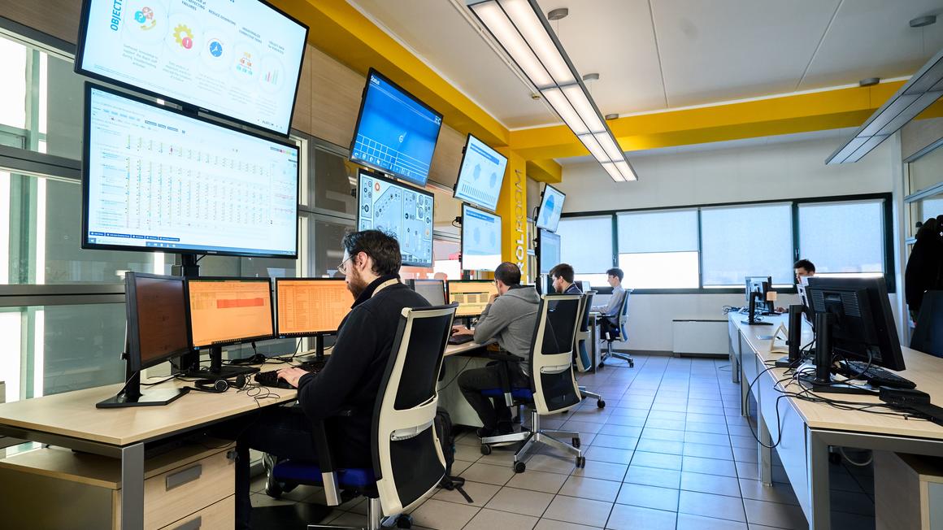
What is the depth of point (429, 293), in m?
3.78
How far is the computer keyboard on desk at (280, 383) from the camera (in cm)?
198.9
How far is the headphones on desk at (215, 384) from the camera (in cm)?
192.6
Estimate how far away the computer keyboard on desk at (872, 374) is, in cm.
203.9
